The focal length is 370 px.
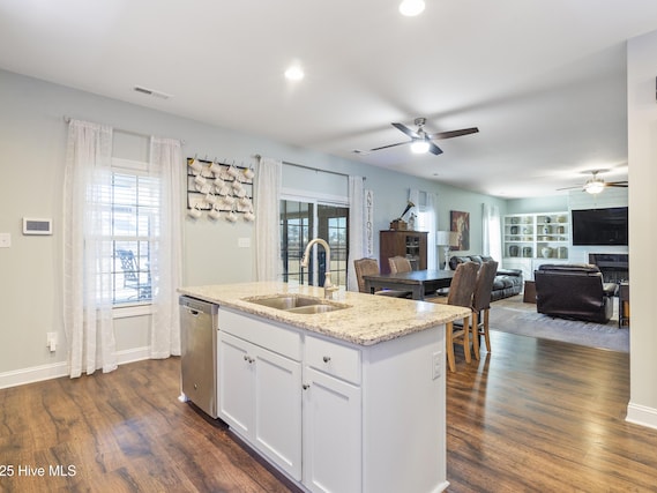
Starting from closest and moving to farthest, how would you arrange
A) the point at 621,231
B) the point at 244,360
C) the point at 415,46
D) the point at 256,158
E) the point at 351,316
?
the point at 351,316, the point at 244,360, the point at 415,46, the point at 256,158, the point at 621,231

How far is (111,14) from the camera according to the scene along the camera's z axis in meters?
2.38

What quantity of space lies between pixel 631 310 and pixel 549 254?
8.83m

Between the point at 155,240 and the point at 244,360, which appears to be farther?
the point at 155,240

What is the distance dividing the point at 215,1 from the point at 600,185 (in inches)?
283

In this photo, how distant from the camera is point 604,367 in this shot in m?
3.43

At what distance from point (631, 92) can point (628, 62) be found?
0.81 ft

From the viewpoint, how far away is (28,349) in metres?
3.33

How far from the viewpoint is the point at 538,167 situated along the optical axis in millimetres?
6592

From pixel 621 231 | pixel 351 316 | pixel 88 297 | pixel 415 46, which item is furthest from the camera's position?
pixel 621 231

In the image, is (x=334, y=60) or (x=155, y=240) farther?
(x=155, y=240)

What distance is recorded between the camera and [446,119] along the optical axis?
164 inches

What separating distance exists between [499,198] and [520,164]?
4.86 metres

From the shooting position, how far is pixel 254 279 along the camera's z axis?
4.80m

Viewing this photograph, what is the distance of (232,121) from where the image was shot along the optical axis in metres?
4.34

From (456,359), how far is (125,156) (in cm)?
402

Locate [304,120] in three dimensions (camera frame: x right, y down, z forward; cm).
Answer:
(-28, -146, 427)

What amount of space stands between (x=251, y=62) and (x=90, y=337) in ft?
9.48

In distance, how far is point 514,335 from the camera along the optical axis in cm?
469

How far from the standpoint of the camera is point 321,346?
161 cm

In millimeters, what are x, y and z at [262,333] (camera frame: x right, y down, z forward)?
(-352, 466, 1988)

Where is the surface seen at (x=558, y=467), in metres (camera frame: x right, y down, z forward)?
(1.23, 1.18, 1.92)
